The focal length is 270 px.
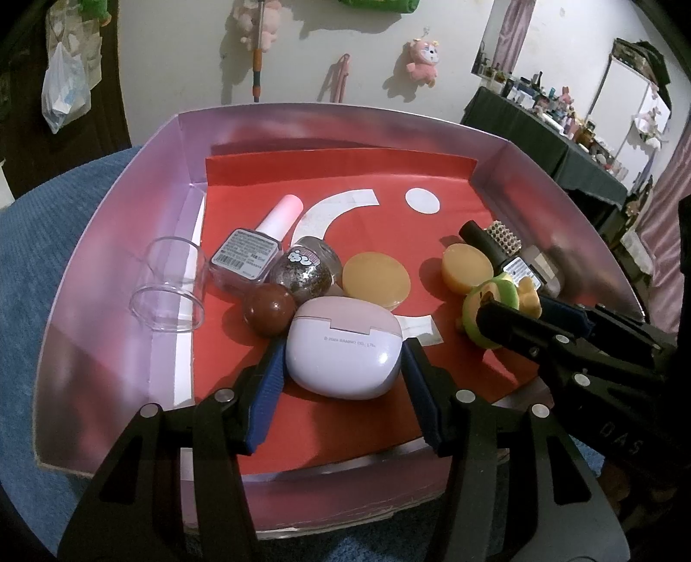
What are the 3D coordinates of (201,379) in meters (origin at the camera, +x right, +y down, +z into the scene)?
(-0.069, 0.050, 0.109)

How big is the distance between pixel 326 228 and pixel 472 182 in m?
0.178

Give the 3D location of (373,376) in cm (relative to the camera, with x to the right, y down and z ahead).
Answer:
(1.2, 4.0, 10.2)

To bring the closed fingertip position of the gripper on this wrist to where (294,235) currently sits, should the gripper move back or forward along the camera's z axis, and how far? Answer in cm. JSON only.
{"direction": "forward", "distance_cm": 4.4}

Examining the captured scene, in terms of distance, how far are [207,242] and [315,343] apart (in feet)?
0.355

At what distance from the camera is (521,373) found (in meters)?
0.134

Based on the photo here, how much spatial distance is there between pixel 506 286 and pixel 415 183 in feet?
0.469

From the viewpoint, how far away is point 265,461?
9.1 cm

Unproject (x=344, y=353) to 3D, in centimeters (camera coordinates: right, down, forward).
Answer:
(0.1, 3.1, 10.3)

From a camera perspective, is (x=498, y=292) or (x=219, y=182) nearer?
(x=498, y=292)

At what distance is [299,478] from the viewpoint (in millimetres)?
90

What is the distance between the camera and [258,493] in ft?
0.270

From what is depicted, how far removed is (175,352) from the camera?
4.50 inches

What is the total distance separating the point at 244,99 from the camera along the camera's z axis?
966mm

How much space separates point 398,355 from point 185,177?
0.668ft

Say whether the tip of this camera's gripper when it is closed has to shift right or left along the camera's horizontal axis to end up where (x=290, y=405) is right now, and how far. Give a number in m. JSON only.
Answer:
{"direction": "left", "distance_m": 0.024}

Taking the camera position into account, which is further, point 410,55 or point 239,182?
point 410,55

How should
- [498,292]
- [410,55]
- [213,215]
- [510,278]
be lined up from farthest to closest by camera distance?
[410,55] > [213,215] > [510,278] > [498,292]

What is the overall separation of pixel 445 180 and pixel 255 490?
28.5 cm

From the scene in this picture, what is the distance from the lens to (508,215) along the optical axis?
0.766ft

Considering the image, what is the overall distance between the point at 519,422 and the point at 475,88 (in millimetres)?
1650

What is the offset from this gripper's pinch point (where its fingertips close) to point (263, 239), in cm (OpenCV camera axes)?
(-4.4, -5.5, 1.3)

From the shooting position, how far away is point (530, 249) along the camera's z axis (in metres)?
0.179

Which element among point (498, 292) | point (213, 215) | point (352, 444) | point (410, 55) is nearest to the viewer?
point (352, 444)

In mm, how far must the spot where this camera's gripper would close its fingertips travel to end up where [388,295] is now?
36

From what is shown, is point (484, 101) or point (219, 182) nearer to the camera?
point (219, 182)

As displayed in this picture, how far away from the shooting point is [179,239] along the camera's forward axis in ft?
0.508
